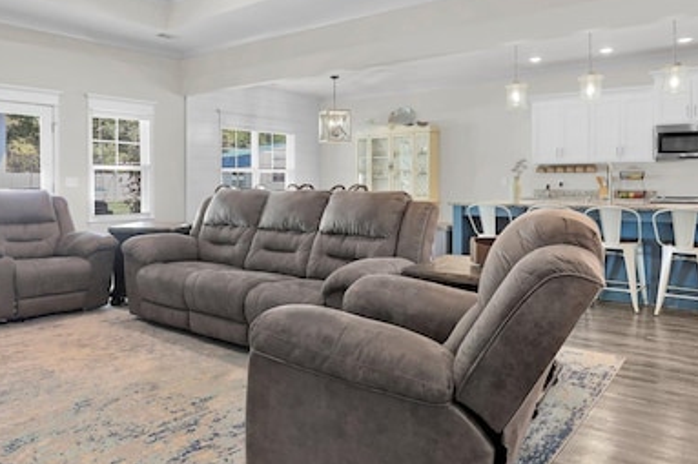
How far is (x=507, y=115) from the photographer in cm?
880

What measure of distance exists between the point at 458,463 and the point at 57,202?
4607 mm

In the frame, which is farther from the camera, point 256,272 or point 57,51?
point 57,51

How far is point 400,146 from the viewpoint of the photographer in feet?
31.1

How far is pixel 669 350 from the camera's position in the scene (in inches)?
166

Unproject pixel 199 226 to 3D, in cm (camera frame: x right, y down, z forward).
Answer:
(-130, -5, 488)

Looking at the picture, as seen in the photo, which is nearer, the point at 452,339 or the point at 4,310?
the point at 452,339

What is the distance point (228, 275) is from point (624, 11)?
359 cm

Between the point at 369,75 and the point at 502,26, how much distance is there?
141 inches

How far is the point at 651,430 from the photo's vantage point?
2883 mm

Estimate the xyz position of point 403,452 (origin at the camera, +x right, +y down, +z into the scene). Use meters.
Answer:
(0.14, 0.61, 1.71)

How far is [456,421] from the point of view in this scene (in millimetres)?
1635

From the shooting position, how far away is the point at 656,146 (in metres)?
7.59

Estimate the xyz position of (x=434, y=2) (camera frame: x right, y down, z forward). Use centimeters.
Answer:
(79, -217, 547)

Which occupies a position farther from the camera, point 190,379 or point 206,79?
point 206,79

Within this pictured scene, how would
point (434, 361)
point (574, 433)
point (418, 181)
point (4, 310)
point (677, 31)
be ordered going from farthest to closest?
point (418, 181) > point (677, 31) > point (4, 310) > point (574, 433) > point (434, 361)

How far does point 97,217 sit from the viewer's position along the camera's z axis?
6.76 m

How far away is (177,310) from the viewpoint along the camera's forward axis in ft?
13.3

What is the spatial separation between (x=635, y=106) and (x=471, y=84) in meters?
2.26

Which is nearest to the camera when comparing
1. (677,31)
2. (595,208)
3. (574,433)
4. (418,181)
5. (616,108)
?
(574,433)

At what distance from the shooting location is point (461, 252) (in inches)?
255

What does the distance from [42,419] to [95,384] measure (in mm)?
459

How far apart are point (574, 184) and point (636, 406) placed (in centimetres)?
576
